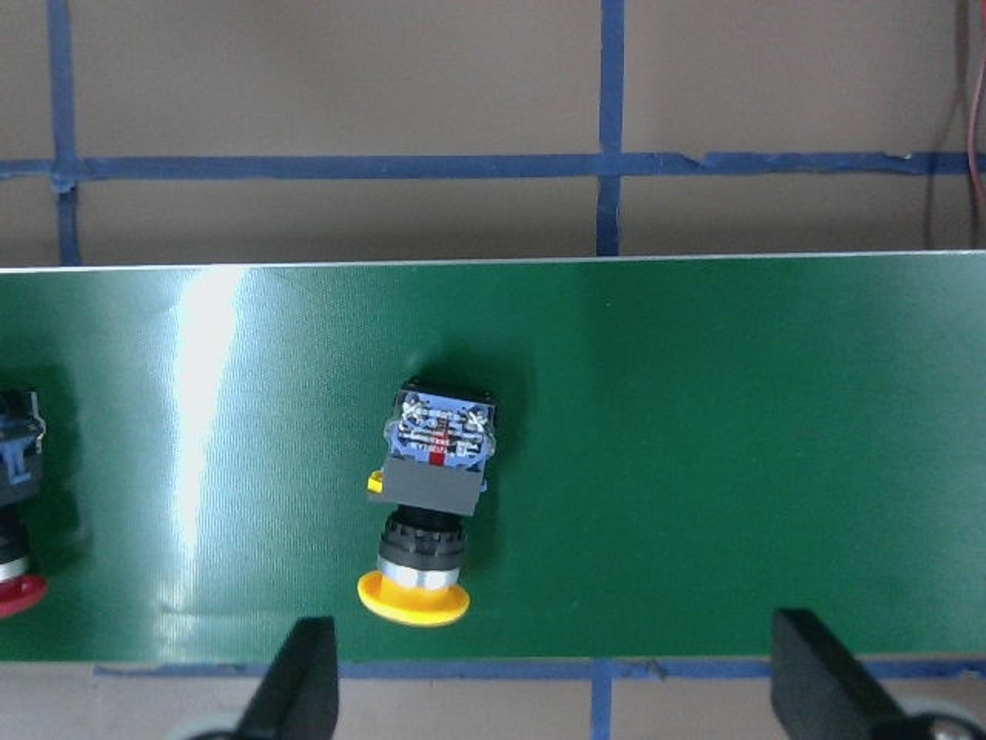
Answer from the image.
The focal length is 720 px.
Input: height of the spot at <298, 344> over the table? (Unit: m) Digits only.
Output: 0.000
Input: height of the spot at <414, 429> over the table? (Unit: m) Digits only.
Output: 0.018
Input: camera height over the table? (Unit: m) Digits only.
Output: 0.256
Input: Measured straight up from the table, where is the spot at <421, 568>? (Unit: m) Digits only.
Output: 0.023
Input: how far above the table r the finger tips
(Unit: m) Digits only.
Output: 0.104
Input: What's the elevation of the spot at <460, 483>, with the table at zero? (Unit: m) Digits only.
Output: 0.020
